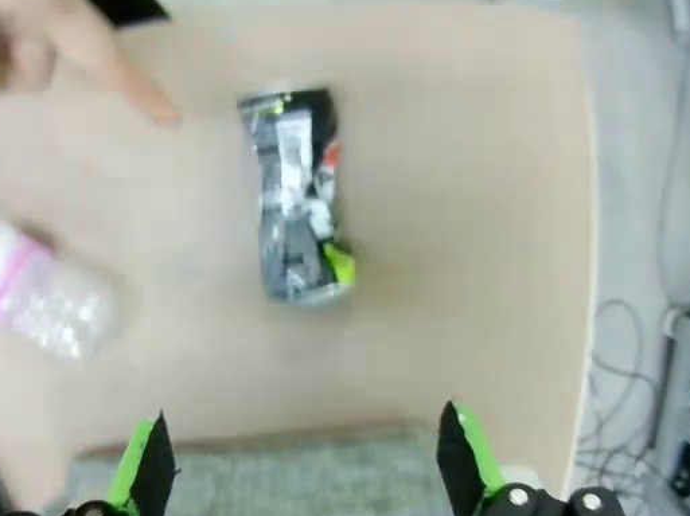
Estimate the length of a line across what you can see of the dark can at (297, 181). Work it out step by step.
Actual size: about 11.0 cm
Edge pixels: (285, 91), (314, 304)
Apparent size = sqrt((314 - 285)^2 + (304 - 91)^2) = 215 px
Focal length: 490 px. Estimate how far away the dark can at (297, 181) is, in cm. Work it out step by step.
Depth = focal length * actual size / apparent size = 490 * 11.0 / 215 = 25.1 cm
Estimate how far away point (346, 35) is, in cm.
26.0
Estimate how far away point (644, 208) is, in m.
1.064
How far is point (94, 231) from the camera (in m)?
0.295
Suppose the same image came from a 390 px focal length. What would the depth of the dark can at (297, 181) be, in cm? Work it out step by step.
Depth = focal length * actual size / apparent size = 390 * 11.0 / 215 = 20.0 cm
